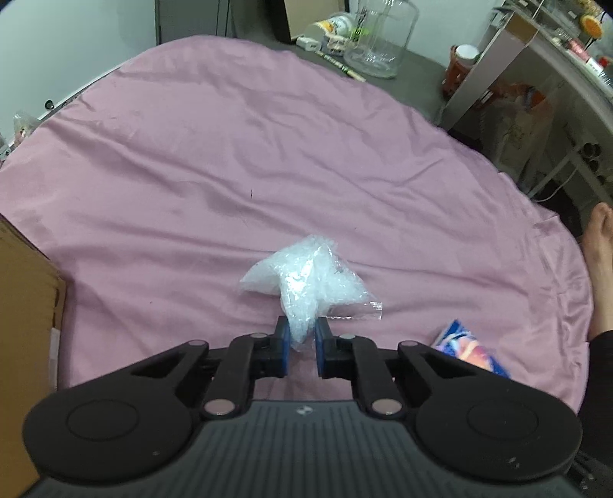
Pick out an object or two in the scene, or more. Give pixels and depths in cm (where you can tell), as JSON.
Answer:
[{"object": "cardboard box", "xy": [23, 314]}, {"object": "crumpled clear bubble-wrap bag", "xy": [307, 280]}, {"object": "pink sheet", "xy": [230, 161], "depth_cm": 24.2}]

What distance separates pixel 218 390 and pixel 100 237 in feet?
0.619

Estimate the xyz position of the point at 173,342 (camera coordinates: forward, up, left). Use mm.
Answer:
(163, -55, 83)

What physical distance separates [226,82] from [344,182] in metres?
0.202

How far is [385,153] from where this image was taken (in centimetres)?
28.3

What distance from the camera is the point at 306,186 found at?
0.243 m

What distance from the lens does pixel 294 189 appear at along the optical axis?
240mm

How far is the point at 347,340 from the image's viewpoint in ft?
0.334

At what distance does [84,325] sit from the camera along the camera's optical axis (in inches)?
6.07

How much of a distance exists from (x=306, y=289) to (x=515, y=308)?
0.226 m

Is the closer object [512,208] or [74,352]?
[74,352]

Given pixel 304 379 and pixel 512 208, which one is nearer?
pixel 304 379

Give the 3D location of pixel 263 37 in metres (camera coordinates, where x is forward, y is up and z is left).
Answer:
(0.467, 0.458, 0.084)

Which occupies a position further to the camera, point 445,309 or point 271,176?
point 271,176

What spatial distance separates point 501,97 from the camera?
408mm

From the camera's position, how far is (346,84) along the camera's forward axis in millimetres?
334

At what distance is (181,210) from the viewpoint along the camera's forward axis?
0.210 m

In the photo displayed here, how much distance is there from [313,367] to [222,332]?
0.062 metres
